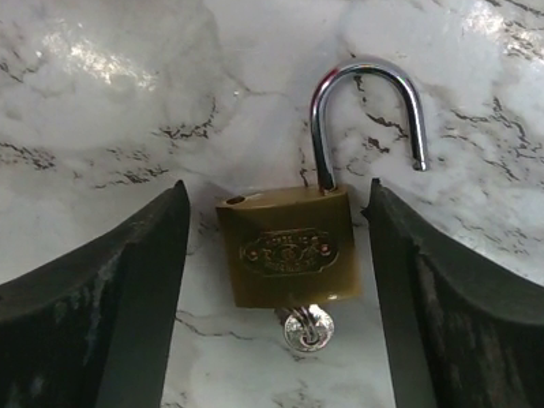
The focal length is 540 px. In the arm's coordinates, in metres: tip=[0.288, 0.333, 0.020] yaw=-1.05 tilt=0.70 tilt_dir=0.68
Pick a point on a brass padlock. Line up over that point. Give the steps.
Brass padlock: at (291, 249)
Spot straight below the gripper: (277, 203)
Gap right in the picture ~ 0.004 m
Gap up in the picture ~ -0.011 m
Picture right, in the arm's axes = (cos(yaw), sin(yaw)) = (cos(-1.05), sin(-1.05)) = (0.498, -0.867)
Picture up, in the arm's axes = (-sin(yaw), cos(yaw)) = (0.867, 0.498)
Move = gap right * picture right + gap up * picture up = 0.004 * (0.498, -0.867) + (-0.011) * (0.867, 0.498) = (-0.008, -0.009) m
New position = tip + move = (0.288, 0.333) + (-0.008, -0.009) = (0.280, 0.324) m
Distance to move = sqrt((-0.008)**2 + (-0.009)**2) = 0.012 m
Lined up before the move (within 0.02 m)? 0.012 < 0.02, so yes
